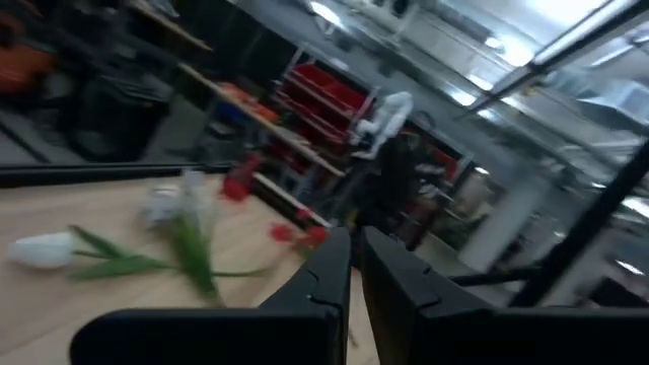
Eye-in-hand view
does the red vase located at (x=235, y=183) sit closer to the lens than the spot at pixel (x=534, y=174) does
Yes.
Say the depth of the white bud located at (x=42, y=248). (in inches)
11.0in or so.
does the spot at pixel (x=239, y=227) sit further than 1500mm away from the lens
No.
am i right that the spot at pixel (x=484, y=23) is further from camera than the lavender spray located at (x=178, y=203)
Yes.
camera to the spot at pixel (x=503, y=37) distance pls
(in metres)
I'd estimate 3.784m.
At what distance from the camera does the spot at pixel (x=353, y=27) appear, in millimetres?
Estimated at 4616mm.
